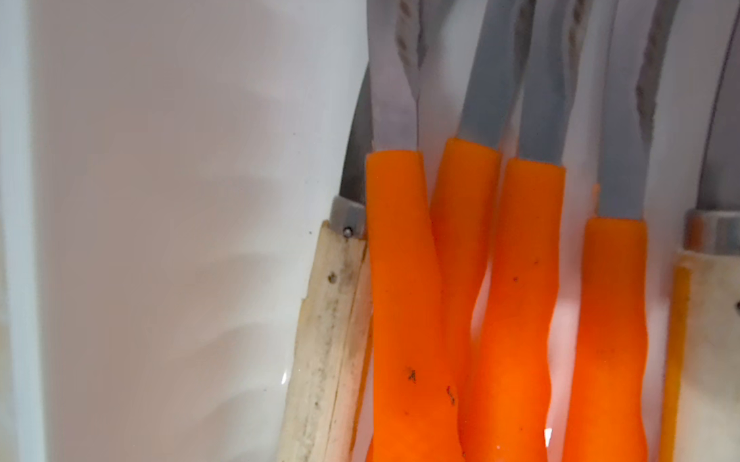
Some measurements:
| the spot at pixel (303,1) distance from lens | 134 millimeters |
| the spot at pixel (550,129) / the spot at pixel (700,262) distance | 47 millimeters |
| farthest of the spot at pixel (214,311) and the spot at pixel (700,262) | The spot at pixel (214,311) |
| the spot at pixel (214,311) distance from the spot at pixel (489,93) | 94 millimeters |
